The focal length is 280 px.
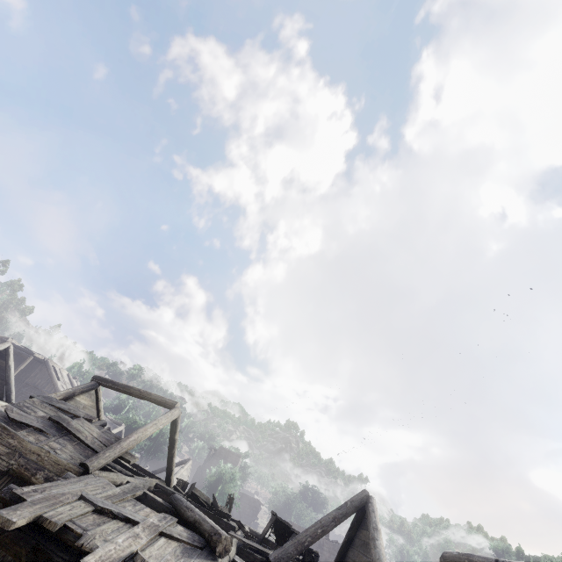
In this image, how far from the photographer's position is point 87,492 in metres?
7.25

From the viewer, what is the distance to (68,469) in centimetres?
842

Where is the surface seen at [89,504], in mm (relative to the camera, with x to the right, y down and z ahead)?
(-4561, 5312, 6680)

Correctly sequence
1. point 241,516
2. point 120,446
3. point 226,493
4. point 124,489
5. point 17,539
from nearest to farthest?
1. point 17,539
2. point 124,489
3. point 120,446
4. point 226,493
5. point 241,516

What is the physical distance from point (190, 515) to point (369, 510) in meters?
6.61

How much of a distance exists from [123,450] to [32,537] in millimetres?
4093

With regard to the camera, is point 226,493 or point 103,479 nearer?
point 103,479

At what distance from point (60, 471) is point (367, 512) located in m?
10.6

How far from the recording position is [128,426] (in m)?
39.2

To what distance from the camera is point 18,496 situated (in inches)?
237

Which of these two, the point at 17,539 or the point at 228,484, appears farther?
the point at 228,484

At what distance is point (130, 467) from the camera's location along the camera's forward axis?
13938mm

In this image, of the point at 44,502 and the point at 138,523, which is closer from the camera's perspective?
the point at 44,502

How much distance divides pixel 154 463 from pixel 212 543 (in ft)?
162

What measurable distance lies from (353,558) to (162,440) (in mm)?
39625

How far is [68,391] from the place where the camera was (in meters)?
12.9

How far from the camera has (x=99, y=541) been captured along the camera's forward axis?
18.2 feet

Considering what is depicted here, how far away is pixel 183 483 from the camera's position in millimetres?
14562

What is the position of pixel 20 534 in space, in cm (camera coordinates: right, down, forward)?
(-539, 524, 582)

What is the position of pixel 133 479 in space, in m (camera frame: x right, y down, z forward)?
(-5.77, 7.75, 10.95)

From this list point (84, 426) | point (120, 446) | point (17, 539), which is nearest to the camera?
point (17, 539)

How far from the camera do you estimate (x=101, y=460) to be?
8.93 metres

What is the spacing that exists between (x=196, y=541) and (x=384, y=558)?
5.87 metres
